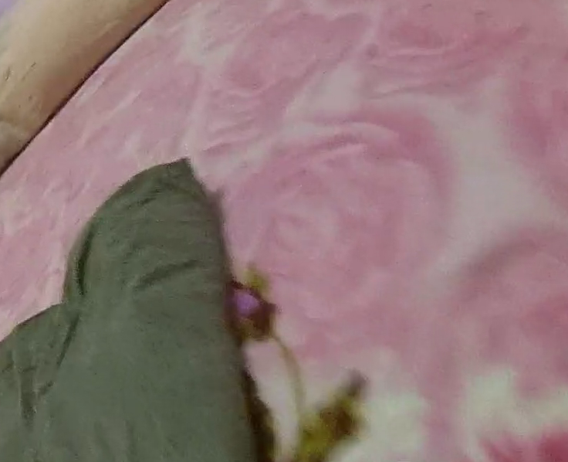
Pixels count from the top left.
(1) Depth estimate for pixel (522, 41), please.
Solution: 22.2 cm
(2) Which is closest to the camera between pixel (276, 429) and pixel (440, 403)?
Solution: pixel (440, 403)
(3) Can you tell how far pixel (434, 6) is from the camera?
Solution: 27.7 cm
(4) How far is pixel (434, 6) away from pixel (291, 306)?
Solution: 17.2 cm
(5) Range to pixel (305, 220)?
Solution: 24.8 cm
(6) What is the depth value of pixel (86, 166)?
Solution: 49.1 cm
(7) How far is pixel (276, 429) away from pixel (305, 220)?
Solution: 9.2 cm
